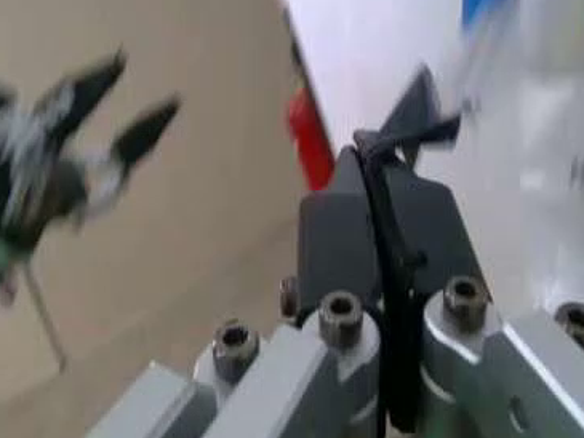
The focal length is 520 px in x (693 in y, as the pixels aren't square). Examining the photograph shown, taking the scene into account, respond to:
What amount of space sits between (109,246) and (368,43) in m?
1.835

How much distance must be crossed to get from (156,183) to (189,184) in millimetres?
148

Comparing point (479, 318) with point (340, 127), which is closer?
point (479, 318)

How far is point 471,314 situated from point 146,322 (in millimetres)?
2386

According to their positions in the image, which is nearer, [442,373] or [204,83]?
[442,373]

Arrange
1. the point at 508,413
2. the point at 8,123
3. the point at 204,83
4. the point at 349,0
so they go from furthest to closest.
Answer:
1. the point at 204,83
2. the point at 349,0
3. the point at 8,123
4. the point at 508,413

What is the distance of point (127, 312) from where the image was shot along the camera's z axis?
2.395 m

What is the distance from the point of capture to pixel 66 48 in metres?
2.169

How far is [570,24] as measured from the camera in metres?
0.369

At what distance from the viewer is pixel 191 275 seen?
243.9 centimetres

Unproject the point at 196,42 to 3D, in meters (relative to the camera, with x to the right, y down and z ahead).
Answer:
(-0.424, -0.591, 2.285)

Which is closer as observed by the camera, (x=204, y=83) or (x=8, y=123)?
(x=8, y=123)

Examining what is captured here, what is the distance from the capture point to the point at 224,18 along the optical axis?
2.296 m

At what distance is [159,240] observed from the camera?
2383mm

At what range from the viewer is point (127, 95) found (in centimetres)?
227.3

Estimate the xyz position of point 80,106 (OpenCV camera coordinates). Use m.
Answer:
(-0.131, -0.053, 0.325)

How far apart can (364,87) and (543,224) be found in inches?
17.55

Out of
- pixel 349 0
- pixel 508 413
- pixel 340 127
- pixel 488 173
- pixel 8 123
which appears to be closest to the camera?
pixel 508 413

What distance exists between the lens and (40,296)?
2.298 meters

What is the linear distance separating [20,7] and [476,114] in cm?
209.1

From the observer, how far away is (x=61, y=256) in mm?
2291

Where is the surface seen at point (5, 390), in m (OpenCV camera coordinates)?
(-1.254, 0.562, 2.349)

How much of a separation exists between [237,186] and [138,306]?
0.605 metres
